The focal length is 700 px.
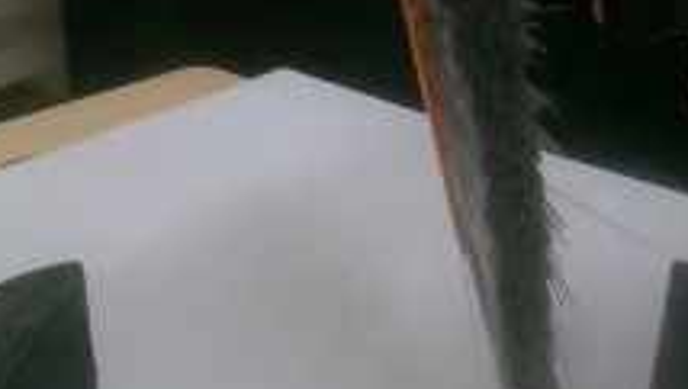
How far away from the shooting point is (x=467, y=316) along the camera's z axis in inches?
13.41

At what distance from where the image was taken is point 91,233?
1.208 ft

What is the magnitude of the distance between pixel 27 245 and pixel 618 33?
0.290 meters

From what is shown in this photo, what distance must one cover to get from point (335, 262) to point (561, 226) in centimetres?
14.9

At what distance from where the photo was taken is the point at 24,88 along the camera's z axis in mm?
1653

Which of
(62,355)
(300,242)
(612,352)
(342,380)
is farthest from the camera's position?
(300,242)

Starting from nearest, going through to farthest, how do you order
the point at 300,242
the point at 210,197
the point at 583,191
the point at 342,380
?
the point at 342,380
the point at 300,242
the point at 210,197
the point at 583,191

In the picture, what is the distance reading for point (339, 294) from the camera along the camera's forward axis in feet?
1.131

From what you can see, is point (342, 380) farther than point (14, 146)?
No

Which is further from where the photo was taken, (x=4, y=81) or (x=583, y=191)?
(x=4, y=81)

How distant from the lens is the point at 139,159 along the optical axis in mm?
453

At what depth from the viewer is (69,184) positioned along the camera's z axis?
0.411 m

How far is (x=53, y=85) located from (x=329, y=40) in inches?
33.85

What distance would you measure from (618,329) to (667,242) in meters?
0.105

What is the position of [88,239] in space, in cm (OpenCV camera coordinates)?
(-13.6, 2.4, 36.4)

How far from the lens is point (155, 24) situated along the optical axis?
1.461 metres

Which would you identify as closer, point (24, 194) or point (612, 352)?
point (612, 352)

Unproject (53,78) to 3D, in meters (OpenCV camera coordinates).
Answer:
(-0.702, -0.277, 1.668)

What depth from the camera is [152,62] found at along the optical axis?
1501 mm

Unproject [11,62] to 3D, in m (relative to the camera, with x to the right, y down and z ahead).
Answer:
(-0.756, -0.298, 1.566)

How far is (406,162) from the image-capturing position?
491 mm

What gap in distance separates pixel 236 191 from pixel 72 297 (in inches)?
13.53

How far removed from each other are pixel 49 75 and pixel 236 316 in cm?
153.0
